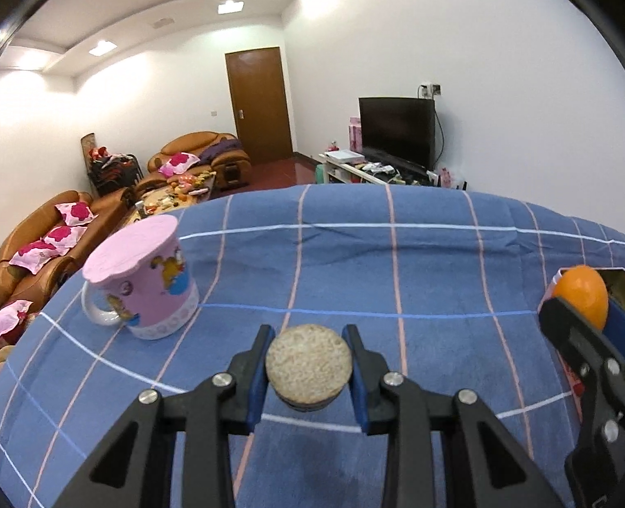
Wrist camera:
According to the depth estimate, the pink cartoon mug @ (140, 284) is 6.2 inches from the camera.
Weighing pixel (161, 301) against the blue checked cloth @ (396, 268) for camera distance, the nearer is pixel (161, 301).
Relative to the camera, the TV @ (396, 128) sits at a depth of 57.6 inches.
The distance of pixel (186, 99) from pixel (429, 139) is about 143.2 inches.
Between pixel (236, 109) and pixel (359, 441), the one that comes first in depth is pixel (359, 441).
